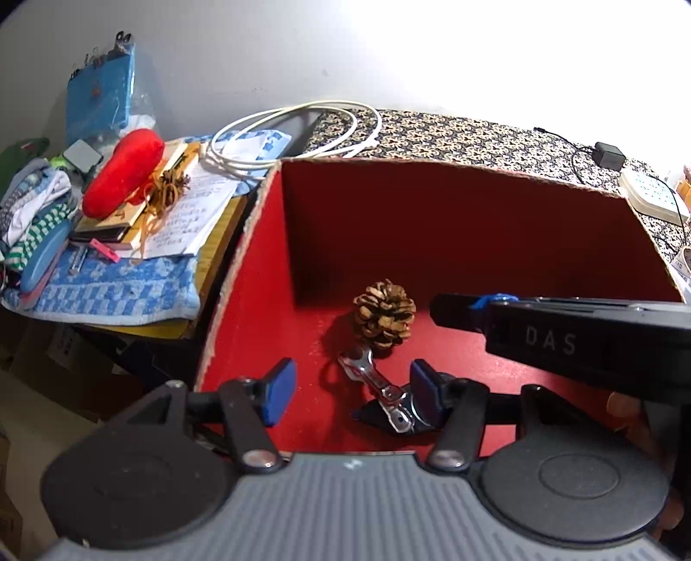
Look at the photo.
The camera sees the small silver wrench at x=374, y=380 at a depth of 222 mm.
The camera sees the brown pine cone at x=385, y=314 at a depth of 250 mm.
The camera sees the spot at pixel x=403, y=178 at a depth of 222 mm.
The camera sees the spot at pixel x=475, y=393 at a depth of 91 mm.
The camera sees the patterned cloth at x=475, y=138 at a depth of 492 mm.
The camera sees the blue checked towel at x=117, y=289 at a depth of 330 mm.
